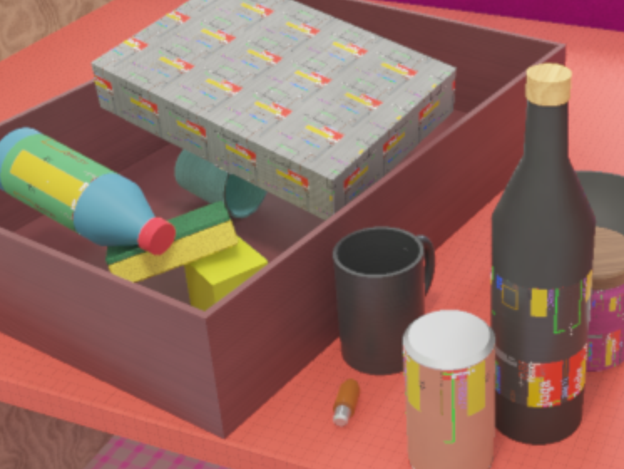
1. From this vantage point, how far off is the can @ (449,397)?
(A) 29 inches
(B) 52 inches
(A) 29 inches
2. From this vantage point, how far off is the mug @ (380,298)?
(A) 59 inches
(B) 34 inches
(B) 34 inches
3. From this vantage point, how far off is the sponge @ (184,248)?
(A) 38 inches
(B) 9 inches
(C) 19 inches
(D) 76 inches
(A) 38 inches
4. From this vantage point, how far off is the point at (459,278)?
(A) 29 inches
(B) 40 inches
(B) 40 inches
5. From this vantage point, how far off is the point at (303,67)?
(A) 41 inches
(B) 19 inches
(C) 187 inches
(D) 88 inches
(A) 41 inches
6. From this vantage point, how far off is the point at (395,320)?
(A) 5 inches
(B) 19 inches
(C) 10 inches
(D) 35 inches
(D) 35 inches
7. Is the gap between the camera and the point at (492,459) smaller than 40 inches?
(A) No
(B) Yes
(B) Yes
